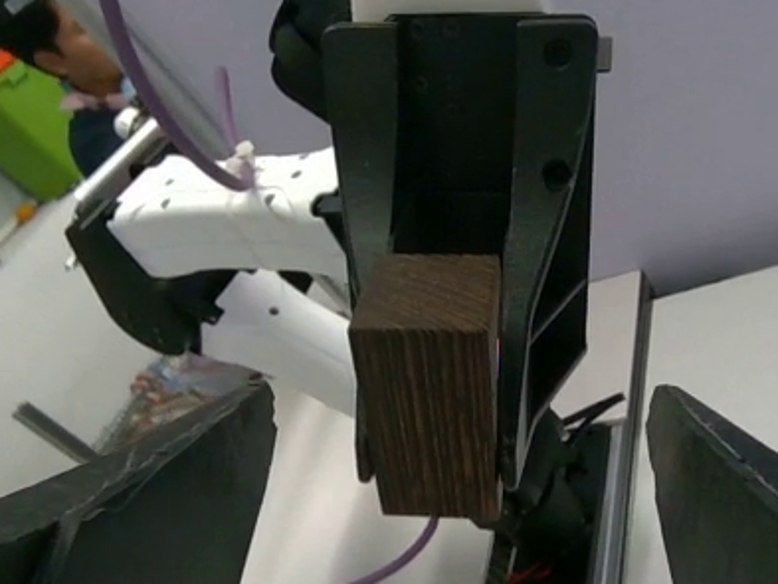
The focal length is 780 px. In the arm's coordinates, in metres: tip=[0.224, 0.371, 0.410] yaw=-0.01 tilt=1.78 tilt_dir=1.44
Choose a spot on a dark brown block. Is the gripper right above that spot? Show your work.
Dark brown block: pixel (424, 321)
Going straight down, the gripper lands: below the picture
Offset right in the picture ~ -0.007 m
Offset up in the picture ~ 0.023 m
Picture right, in the arm's axes = (cos(yaw), sin(yaw)) = (cos(-0.01), sin(-0.01)) = (1.000, -0.010)
Picture up, in the arm's axes = (-sin(yaw), cos(yaw)) = (0.010, 1.000)
Move = offset right * picture right + offset up * picture up = -0.007 * (1.000, -0.010) + 0.023 * (0.010, 1.000) = (-0.007, 0.023) m
Target = tip + move = (0.224, 0.371) + (-0.007, 0.023) = (0.217, 0.394) m
Length of the move = sqrt((-0.007)**2 + 0.023**2) = 0.024 m
Lined up (within 0.02 m)? 0.024 >= 0.02, so no
